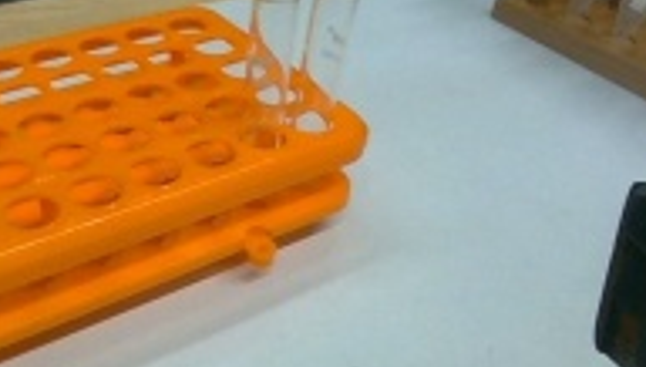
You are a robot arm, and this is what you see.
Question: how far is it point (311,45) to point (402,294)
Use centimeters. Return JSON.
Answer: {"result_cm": 10.0}

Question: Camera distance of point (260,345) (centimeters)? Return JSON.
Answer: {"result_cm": 25.5}

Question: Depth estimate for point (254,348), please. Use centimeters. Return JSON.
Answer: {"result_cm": 25.4}

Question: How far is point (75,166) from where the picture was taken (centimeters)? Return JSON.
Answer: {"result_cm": 24.3}

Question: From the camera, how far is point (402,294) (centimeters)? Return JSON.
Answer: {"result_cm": 28.7}

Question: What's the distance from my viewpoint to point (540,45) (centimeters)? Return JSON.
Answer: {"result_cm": 47.2}

